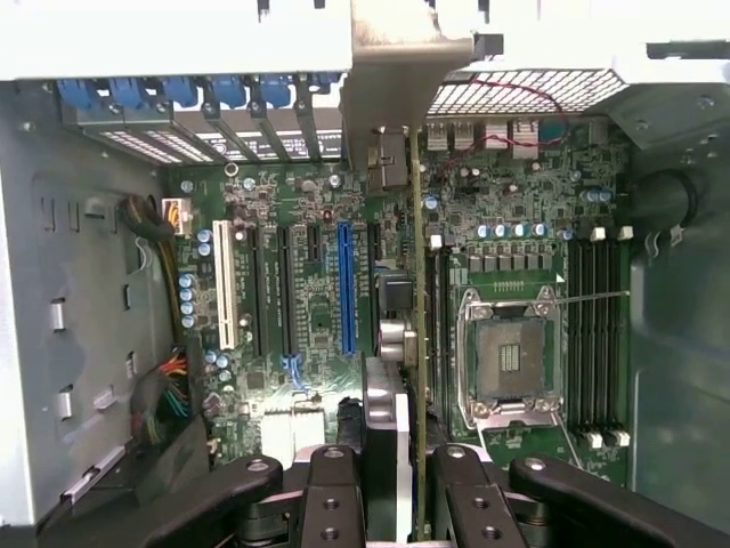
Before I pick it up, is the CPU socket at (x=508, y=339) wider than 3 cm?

yes

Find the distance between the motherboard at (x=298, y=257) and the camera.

The camera is 31.0 cm from the motherboard at (x=298, y=257).

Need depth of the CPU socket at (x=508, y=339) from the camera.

Roughly 32.1 cm from the viewpoint.

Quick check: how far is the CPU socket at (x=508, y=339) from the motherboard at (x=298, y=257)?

Approximately 16.0 cm.

